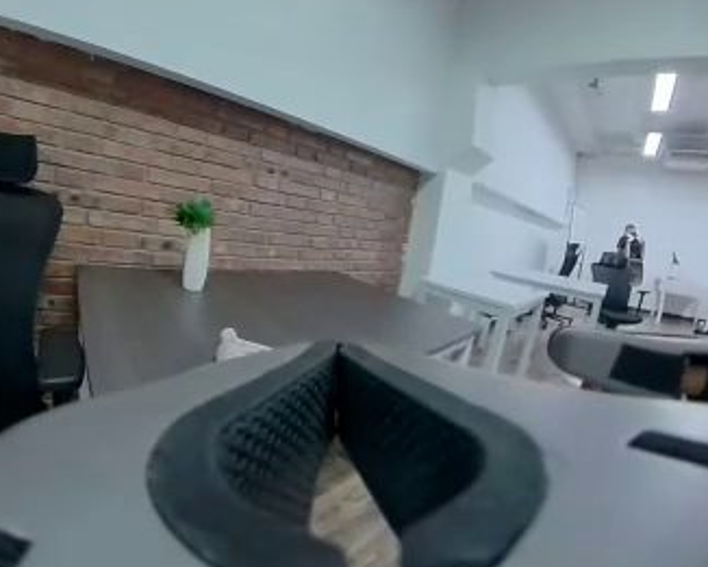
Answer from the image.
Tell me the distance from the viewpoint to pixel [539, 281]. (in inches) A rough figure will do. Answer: Looks like 111 in.
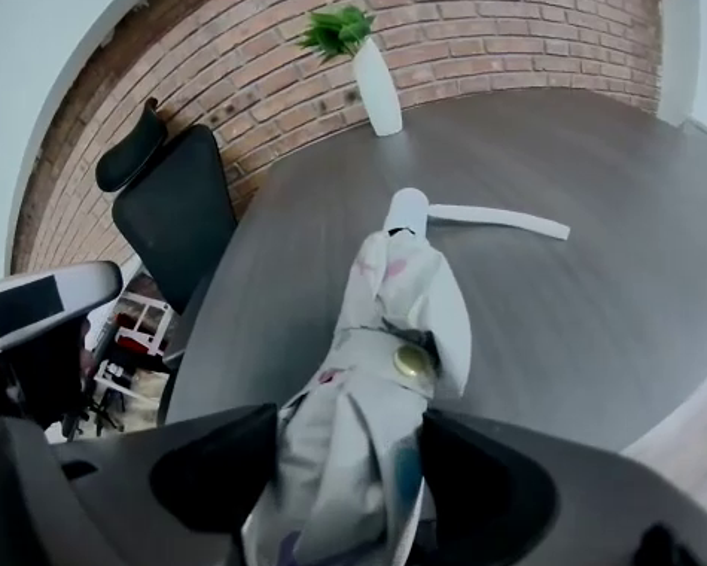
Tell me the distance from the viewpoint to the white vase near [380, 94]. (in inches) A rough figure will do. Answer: Looks like 16 in.
